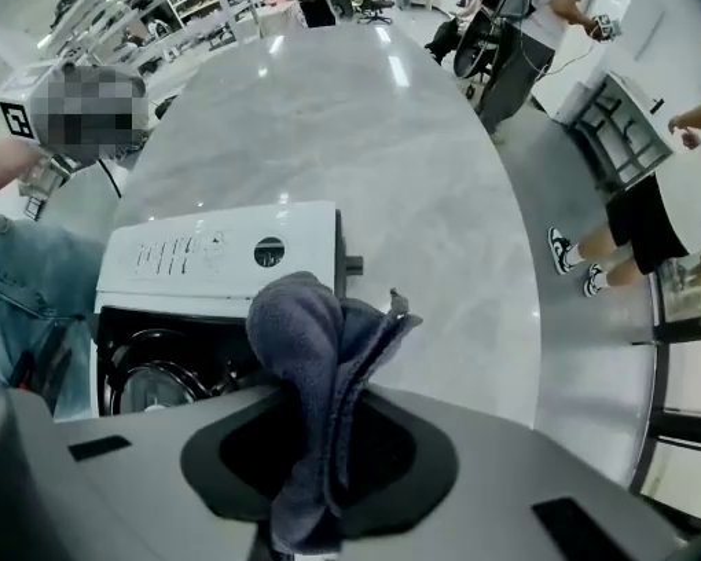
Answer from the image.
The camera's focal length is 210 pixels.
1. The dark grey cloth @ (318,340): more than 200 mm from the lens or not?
No
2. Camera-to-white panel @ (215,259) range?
138 mm
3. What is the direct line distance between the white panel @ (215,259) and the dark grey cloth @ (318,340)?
113 mm
